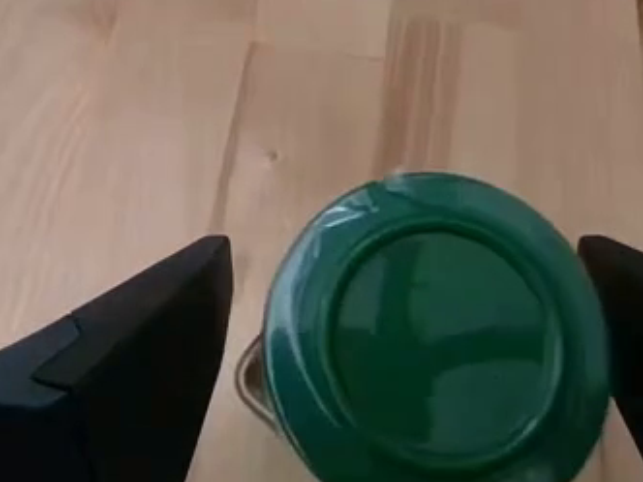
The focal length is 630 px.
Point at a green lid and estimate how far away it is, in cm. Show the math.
Pixel: (438, 347)
Opposite edges: (264, 340), (605, 337)
Apparent size = sqrt((605 - 264)^2 + (340 - 337)^2) = 341 px
Real size ≈ 4.6 cm
Distance = focal length * real size / apparent size = 630 * 4.6 / 341 = 8.5 cm
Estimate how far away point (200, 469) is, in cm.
16.3
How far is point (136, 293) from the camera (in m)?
0.082
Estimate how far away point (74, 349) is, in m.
0.066
